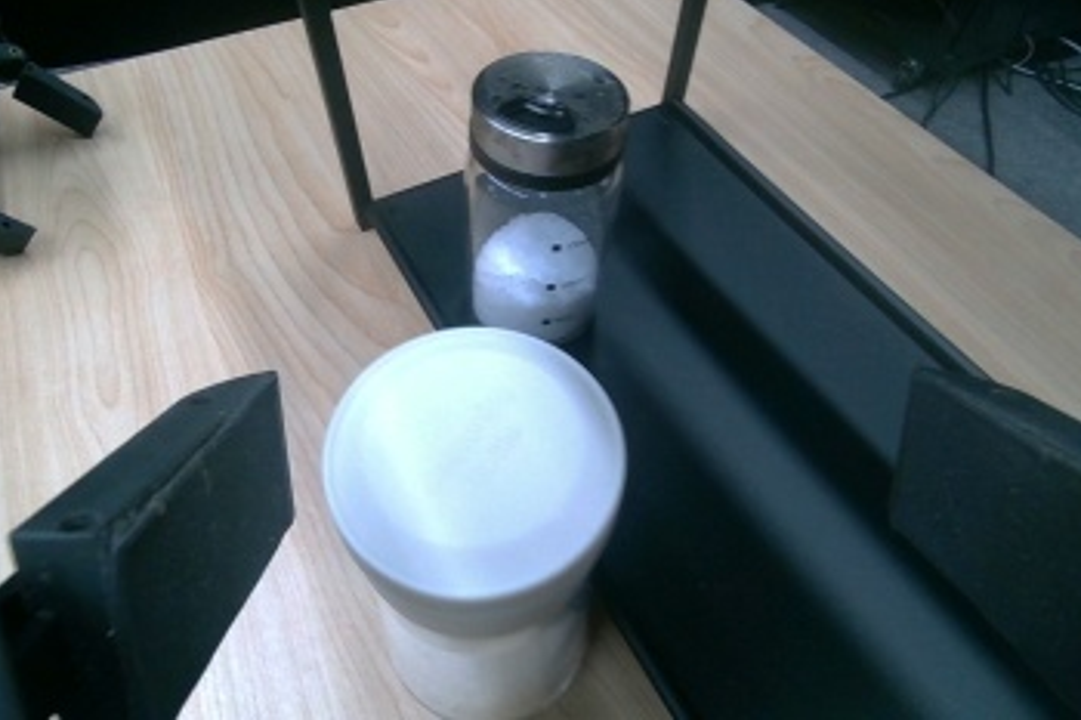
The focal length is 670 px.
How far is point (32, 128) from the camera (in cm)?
40.4
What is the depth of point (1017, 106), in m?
1.593
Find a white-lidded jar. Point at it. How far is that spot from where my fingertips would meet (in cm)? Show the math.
Where the fingertips would meet: at (579, 389), depth ≈ 11.2 cm
White-lidded jar: at (474, 489), depth ≈ 12.5 cm
Ahead = object depth - fingertip depth = 12.5 - 11.2 = 1.3 cm
Right of the fingertips ≈ -1.9 cm
Down from the fingertips ≈ 2.0 cm
Total distance = √(ahead² + right² + down²) = √(1.3² + (-1.9)² + 2.0²) = 3.0 cm
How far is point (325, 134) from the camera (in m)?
0.407
